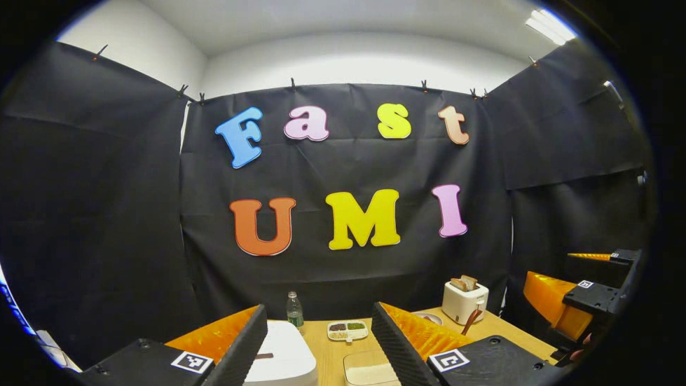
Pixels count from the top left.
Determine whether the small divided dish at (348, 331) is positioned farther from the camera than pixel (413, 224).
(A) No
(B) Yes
(A)
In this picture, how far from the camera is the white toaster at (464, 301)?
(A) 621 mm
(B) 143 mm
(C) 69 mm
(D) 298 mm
(A)
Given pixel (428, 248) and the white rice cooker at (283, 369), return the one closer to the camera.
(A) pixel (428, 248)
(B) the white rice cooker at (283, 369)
(B)
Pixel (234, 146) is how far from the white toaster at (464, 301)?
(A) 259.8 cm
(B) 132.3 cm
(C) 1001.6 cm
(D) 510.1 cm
(B)
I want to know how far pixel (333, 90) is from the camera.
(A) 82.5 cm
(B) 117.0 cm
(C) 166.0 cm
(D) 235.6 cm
(B)
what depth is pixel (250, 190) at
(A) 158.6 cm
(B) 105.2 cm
(B)
